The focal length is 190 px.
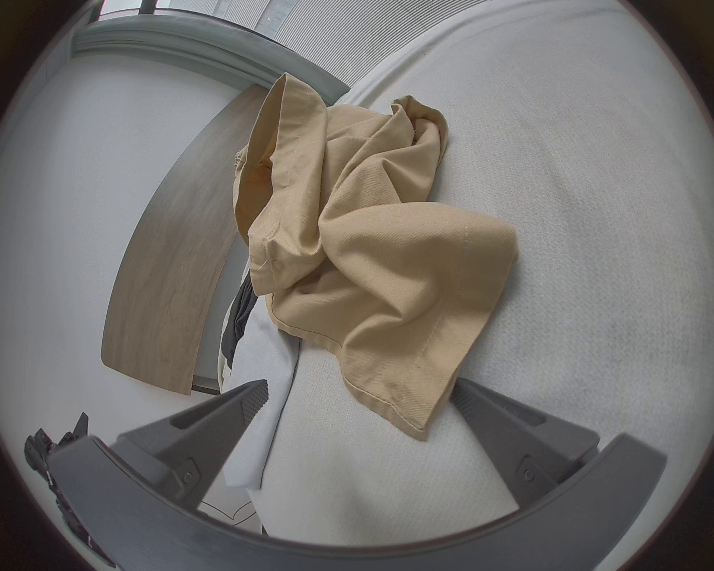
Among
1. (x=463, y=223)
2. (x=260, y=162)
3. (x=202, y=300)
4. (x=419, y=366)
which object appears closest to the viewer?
(x=463, y=223)

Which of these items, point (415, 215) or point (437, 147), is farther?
point (437, 147)

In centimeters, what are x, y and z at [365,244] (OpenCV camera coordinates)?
(0.4, -1.8, 7.9)

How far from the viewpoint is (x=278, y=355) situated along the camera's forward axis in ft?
0.64

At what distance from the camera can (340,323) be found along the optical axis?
11.6 centimetres

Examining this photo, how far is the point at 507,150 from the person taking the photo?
0.08 metres

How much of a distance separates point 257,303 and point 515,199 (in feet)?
0.94

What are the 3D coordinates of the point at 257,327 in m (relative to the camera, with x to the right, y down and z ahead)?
(-0.128, 0.053, 0.231)

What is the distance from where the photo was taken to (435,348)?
8.0cm

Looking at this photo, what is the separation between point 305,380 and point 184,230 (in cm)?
76.4

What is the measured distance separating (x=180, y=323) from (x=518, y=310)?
839mm

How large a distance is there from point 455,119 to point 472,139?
4.0cm

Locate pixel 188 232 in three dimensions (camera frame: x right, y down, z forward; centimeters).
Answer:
(-62.2, -20.2, 55.9)

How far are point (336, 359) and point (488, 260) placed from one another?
119mm

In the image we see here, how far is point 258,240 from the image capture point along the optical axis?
0.385 ft

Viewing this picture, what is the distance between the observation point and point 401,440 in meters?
0.08

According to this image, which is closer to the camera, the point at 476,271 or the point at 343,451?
the point at 476,271

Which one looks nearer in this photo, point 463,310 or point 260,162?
point 463,310

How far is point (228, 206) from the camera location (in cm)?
64.9

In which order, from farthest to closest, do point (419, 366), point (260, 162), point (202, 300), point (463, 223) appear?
point (202, 300) > point (260, 162) > point (419, 366) > point (463, 223)

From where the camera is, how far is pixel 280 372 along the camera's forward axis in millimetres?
186

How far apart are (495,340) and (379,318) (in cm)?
5.2

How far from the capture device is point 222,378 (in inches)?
20.84
